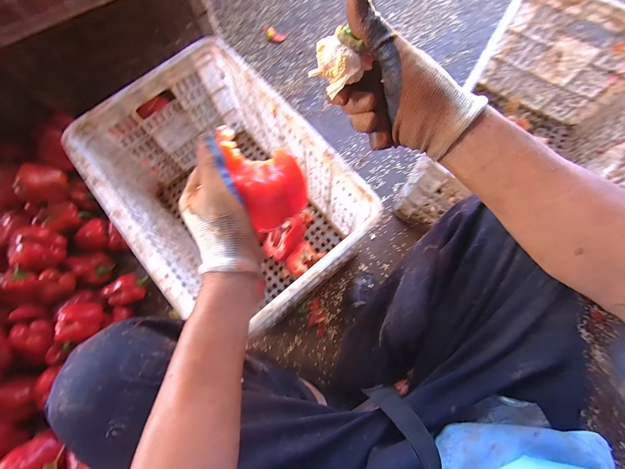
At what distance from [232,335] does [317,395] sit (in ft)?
1.243

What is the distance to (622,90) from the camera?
0.573m

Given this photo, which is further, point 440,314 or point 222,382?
point 440,314

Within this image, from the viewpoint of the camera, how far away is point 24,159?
0.710m

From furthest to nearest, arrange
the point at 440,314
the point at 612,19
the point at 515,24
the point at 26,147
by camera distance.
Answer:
the point at 26,147, the point at 515,24, the point at 612,19, the point at 440,314

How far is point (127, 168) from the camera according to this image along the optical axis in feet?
2.148

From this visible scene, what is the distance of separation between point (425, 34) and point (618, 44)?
458 millimetres

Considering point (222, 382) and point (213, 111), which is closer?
point (222, 382)

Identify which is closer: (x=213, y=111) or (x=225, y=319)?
(x=225, y=319)

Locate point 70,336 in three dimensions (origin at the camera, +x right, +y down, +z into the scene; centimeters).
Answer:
(-50.3, 21.1, 59.6)

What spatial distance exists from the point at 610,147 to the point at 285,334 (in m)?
0.777

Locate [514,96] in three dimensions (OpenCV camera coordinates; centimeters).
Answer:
(53.4, -36.5, 75.8)

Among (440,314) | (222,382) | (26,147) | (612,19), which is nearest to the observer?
(222,382)

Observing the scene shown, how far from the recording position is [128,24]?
2.193ft

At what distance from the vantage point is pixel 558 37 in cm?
59.7

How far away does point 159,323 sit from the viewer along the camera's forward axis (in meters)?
0.313

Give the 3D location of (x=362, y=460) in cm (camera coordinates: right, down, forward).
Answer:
(6.0, 26.9, 34.2)

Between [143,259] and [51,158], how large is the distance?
19.55 inches

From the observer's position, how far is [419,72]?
259 mm

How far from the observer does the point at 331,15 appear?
2.968ft

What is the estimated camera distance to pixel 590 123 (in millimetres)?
647

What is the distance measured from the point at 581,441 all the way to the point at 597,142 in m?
0.589

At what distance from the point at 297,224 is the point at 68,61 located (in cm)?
69.4
